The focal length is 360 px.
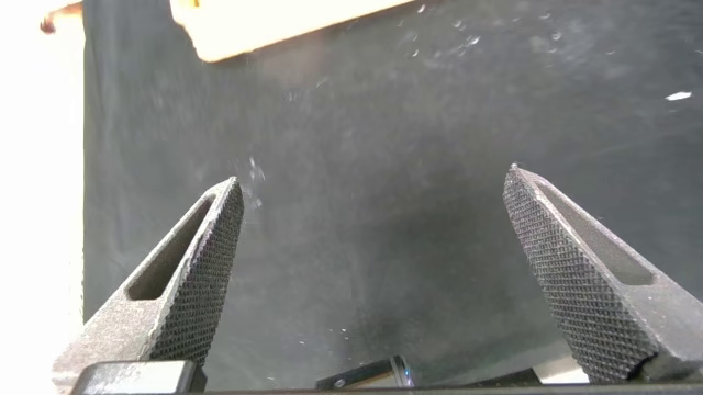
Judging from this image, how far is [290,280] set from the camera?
0.363m

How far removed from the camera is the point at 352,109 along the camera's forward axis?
1.435ft

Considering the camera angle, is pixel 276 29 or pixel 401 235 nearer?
pixel 401 235

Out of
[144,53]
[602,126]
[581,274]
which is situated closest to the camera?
[581,274]

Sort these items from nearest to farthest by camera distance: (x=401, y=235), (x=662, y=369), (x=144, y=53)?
(x=662, y=369) < (x=401, y=235) < (x=144, y=53)

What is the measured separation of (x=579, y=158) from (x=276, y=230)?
338 mm

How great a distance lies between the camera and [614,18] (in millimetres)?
454

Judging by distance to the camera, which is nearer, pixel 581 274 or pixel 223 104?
pixel 581 274

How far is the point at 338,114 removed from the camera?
0.436m

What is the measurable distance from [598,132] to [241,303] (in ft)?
1.408

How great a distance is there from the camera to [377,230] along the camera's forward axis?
0.373 meters

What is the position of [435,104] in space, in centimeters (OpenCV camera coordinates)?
(11.0, -11.1, 42.8)

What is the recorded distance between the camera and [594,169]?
14.76 inches

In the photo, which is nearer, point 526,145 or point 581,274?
point 581,274

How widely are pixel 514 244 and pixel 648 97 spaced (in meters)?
0.246

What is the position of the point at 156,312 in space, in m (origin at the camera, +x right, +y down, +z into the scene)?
(-0.039, 0.024, 0.073)

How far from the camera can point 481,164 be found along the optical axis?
0.391 metres

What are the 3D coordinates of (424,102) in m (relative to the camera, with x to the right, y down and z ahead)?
(0.097, -0.114, 0.430)

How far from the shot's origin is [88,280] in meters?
0.388

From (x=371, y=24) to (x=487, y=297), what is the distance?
15.00 inches

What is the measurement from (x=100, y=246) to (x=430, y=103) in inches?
16.50

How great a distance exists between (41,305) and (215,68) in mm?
356

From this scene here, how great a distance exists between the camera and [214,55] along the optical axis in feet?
1.612
